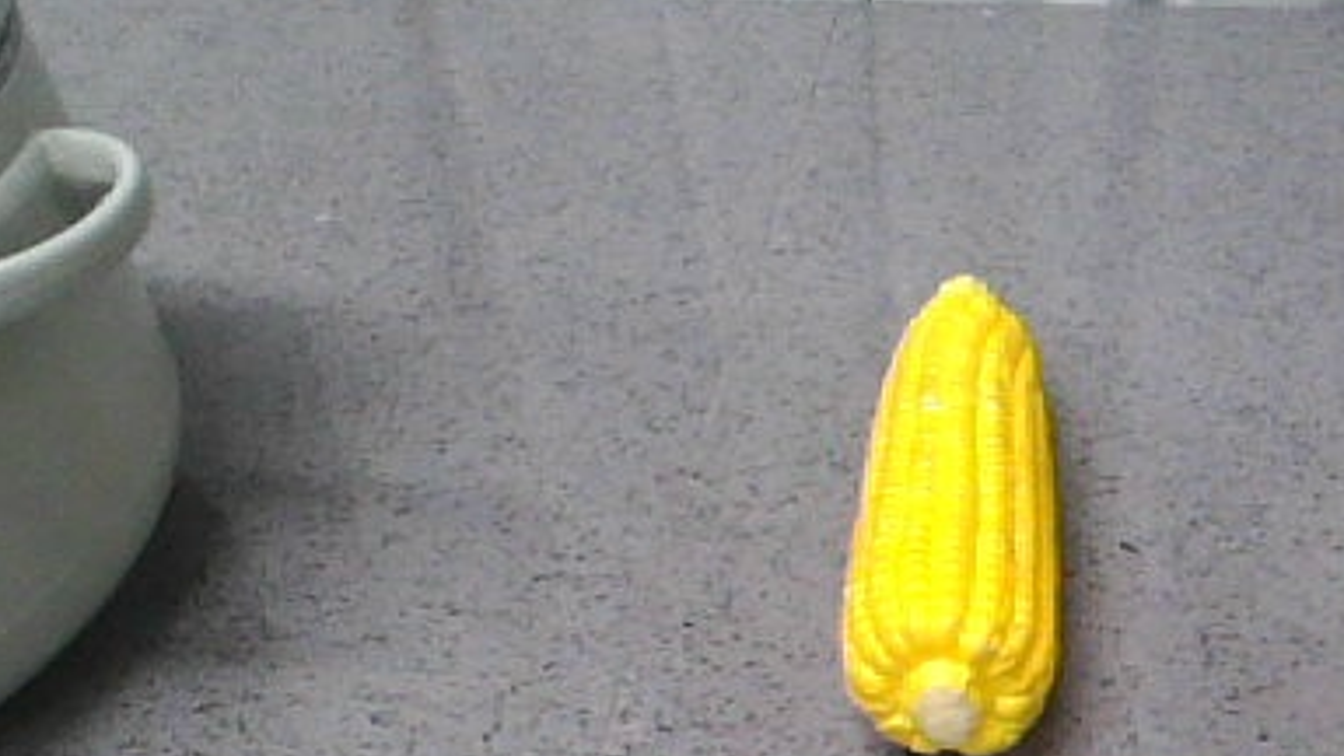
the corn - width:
2.0 in
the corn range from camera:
15.0 in
